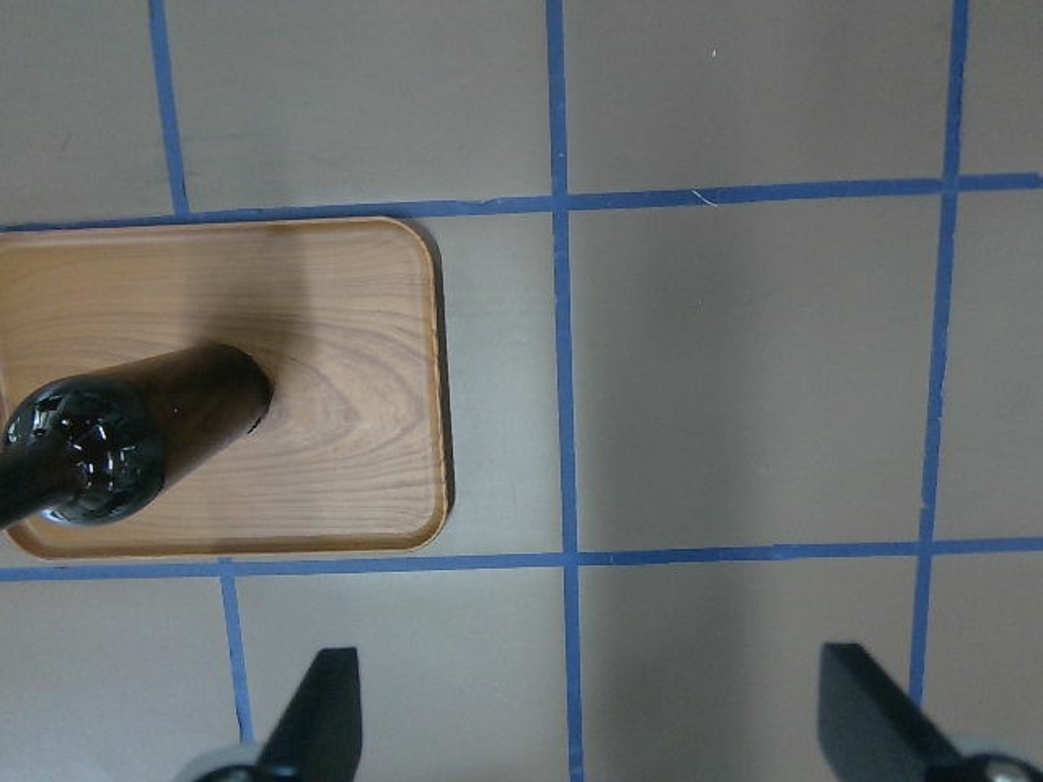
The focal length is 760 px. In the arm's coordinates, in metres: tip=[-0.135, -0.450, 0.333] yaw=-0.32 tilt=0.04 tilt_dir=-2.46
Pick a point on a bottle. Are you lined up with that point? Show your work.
Bottle: at (100, 440)
Going straight down, the gripper lands at: (560, 402)
Gap right in the picture ~ -0.209 m
Gap up in the picture ~ 0.013 m (as if seen from straight overhead; perspective puts the point's pixel below the landing spot)
Picture right, in the arm's axes = (cos(yaw), sin(yaw)) = (cos(-0.32), sin(-0.32)) = (0.949, -0.315)
Picture up, in the arm's axes = (-sin(yaw), cos(yaw)) = (0.315, 0.949)
Move = gap right * picture right + gap up * picture up = -0.209 * (0.949, -0.315) + 0.013 * (0.315, 0.949) = (-0.194, 0.078) m
Target = tip + move = (-0.135, -0.450) + (-0.194, 0.078) = (-0.329, -0.372) m
Distance to move = sqrt((-0.194)**2 + 0.078**2) = 0.209 m
Lined up (within 0.02 m)? 0.209 >= 0.02, so no
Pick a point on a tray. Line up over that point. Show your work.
Tray: at (328, 300)
Going straight down, the gripper lands at: (560, 402)
Gap right in the picture ~ -0.151 m
Gap up in the picture ~ 0.070 m
Picture right, in the arm's axes = (cos(yaw), sin(yaw)) = (cos(-0.32), sin(-0.32)) = (0.949, -0.315)
Picture up, in the arm's axes = (-sin(yaw), cos(yaw)) = (0.315, 0.949)
Move = gap right * picture right + gap up * picture up = -0.151 * (0.949, -0.315) + 0.070 * (0.315, 0.949) = (-0.121, 0.114) m
Target = tip + move = (-0.135, -0.450) + (-0.121, 0.114) = (-0.256, -0.336) m
Distance to move = sqrt((-0.121)**2 + 0.114**2) = 0.166 m
Lined up to begin with (within 0.02 m)? 0.166 >= 0.02, so no
